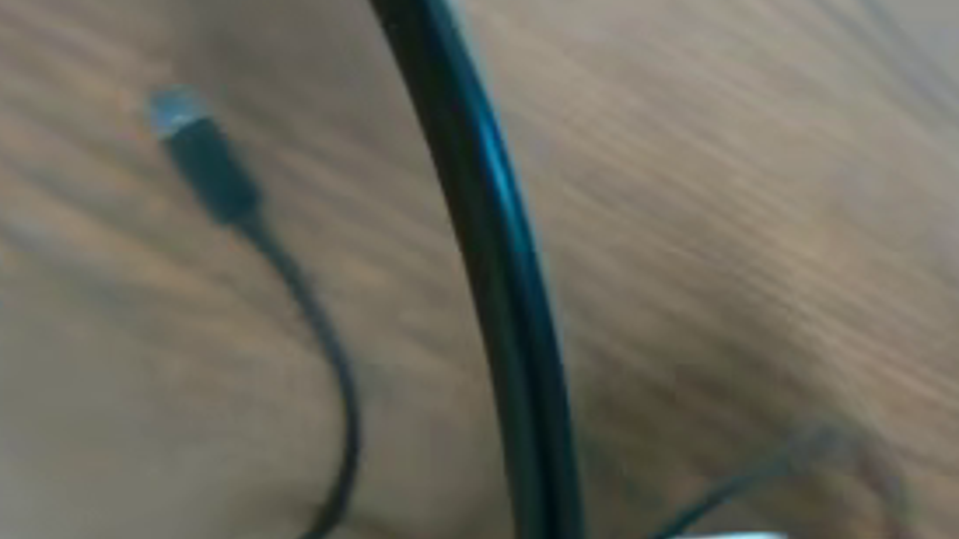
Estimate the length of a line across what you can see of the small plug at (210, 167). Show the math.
Actual span ≈ 4.1 cm
Endpoints: (165, 92), (243, 222)
Span in pixels = √((243 - 165)² + (222 - 92)²) = 152 px
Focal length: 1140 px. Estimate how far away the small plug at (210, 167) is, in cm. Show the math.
Depth = focal length · actual span / span in pixels = 1140 · 4.1 / 152 = 30.8 cm
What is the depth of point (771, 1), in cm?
42.9
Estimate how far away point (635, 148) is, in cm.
38.9
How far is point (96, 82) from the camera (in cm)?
30.5
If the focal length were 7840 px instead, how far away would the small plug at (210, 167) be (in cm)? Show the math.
Depth = focal length · actual span / span in pixels = 7840 · 4.1 / 152 = 211.5 cm
